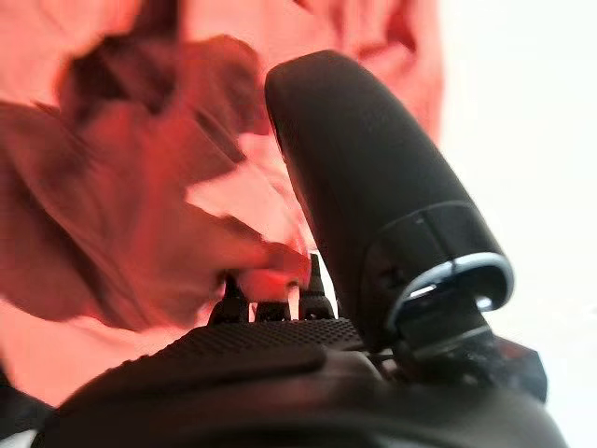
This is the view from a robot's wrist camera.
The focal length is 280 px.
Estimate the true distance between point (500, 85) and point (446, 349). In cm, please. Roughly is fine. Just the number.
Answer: 19
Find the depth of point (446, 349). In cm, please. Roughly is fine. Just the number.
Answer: 5
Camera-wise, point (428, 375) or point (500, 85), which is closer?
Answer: point (428, 375)
